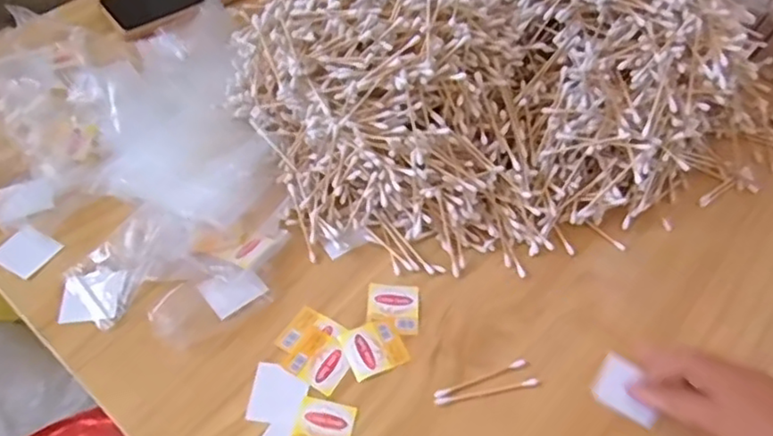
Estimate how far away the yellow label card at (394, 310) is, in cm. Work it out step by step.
Edge pixels: (367, 309), (419, 309)
True size: about 4.0 cm
Size in pixels = 419 - 367 = 52 px
Focal length: about 640 px
Distance from the camera = focal length * true size / size in pixels = 640 * 4.0 / 52 = 49.2 cm
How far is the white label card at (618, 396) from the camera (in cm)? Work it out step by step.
Edge pixels: (594, 379), (658, 416)
True size: about 5.3 cm
Size in pixels = sqrt((658 - 594)^2 + (416 - 379)^2) = 74 px
Distance from the camera = focal length * true size / size in pixels = 640 * 5.3 / 74 = 45.8 cm
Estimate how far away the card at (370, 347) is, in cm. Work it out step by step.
Edge pixels: (347, 361), (400, 336)
True size: about 4.3 cm
Size in pixels = sqrt((400 - 347)^2 + (361 - 336)^2) = 59 px
Distance from the camera = focal length * true size / size in pixels = 640 * 4.3 / 59 = 46.6 cm
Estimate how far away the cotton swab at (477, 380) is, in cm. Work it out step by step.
Edge pixels: (433, 397), (527, 361)
True size: about 7.1 cm
Size in pixels = sqrt((527 - 433)^2 + (397 - 361)^2) = 101 px
Distance from the camera = focal length * true size / size in pixels = 640 * 7.1 / 101 = 45.0 cm
